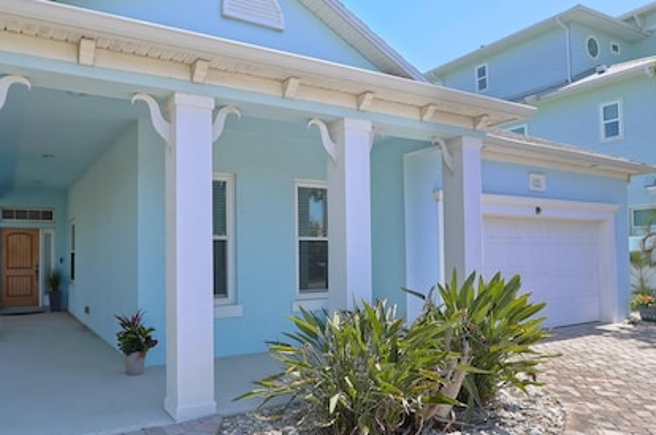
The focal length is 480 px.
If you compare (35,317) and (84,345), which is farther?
(35,317)

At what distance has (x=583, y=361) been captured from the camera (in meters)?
6.86

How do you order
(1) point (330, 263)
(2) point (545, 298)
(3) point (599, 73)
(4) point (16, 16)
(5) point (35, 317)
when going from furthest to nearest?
(3) point (599, 73) → (5) point (35, 317) → (2) point (545, 298) → (1) point (330, 263) → (4) point (16, 16)

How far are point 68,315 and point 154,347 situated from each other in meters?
6.89

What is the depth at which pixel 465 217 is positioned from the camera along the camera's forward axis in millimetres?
6734

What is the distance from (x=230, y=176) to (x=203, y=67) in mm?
2916

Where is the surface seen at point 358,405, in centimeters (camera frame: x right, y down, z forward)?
(23, 144, 360)

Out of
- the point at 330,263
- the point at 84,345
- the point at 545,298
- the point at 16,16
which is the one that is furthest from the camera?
the point at 545,298

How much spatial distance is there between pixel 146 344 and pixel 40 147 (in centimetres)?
440

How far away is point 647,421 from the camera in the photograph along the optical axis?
4537 mm

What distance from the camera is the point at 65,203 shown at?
517 inches

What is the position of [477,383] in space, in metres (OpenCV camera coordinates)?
(1.38, 1.56, 4.52)

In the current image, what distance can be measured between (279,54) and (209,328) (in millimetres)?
2795

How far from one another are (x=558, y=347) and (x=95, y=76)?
7547 millimetres

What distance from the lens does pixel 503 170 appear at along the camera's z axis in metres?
8.80

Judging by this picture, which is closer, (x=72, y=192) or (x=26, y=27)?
(x=26, y=27)

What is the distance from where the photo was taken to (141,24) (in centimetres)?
406

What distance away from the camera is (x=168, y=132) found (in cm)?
457

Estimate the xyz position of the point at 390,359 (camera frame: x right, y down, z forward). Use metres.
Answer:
(0.51, 1.19, 3.97)

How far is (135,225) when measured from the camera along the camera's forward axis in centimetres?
657

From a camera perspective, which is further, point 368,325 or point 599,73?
point 599,73

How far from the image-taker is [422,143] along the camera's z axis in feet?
27.1

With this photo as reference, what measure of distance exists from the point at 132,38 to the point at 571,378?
606 cm
